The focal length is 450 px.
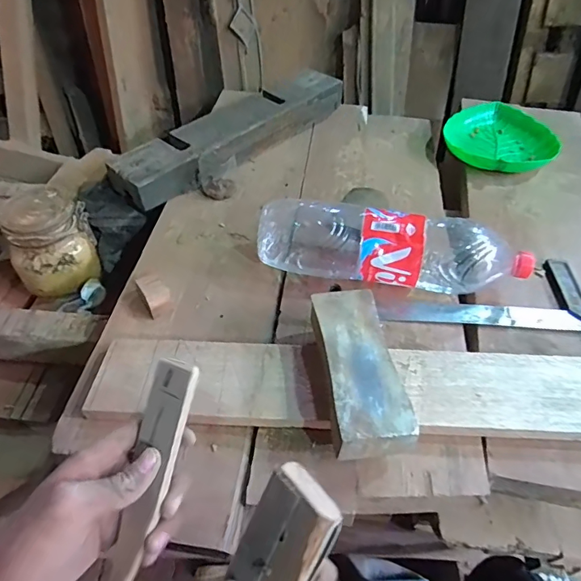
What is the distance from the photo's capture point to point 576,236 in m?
0.63

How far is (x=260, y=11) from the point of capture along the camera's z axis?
2.928 feet

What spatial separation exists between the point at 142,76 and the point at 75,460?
0.90 meters

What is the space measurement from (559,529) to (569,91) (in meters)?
0.91

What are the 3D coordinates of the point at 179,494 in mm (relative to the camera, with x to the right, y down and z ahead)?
(-71, 130, 286)

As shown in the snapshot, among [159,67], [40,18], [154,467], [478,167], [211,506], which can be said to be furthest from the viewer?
[40,18]

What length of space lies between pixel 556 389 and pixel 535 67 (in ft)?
2.75

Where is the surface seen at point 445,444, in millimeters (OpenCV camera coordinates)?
(145, 144, 420)

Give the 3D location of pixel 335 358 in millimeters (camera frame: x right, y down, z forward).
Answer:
(41, 62, 412)

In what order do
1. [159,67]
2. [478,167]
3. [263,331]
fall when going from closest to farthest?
[263,331], [478,167], [159,67]

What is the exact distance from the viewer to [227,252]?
597 millimetres

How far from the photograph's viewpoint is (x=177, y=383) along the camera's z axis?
29.6 cm

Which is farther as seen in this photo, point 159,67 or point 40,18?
point 40,18

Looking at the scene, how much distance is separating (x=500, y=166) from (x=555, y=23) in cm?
48.8

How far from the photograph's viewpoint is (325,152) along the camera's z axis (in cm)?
75.9

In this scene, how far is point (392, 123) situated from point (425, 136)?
0.220ft

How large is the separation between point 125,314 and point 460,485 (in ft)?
1.29

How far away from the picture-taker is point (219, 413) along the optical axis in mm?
415

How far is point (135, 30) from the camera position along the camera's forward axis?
35.47 inches

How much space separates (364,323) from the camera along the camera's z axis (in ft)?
1.45

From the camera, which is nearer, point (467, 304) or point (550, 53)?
point (467, 304)

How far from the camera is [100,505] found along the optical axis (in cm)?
25.6

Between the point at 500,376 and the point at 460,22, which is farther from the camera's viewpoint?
the point at 460,22
